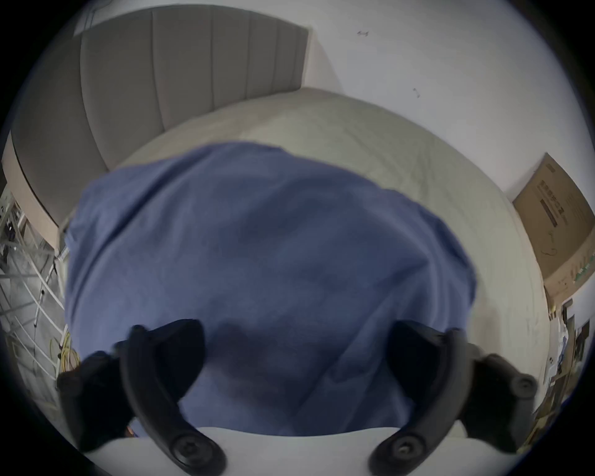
Between the spot at (439, 165) and the spot at (197, 328), the greater distance from the camera belongs to the spot at (439, 165).
In this image, the depth of the spot at (433, 168) is roughly 286 mm.
From the lens, the spot at (187, 327) is about 77 mm away.
Along the camera's viewing axis, the spot at (142, 223) is 117 mm out.
The estimated depth of the spot at (235, 117) from the camera is 271 mm.
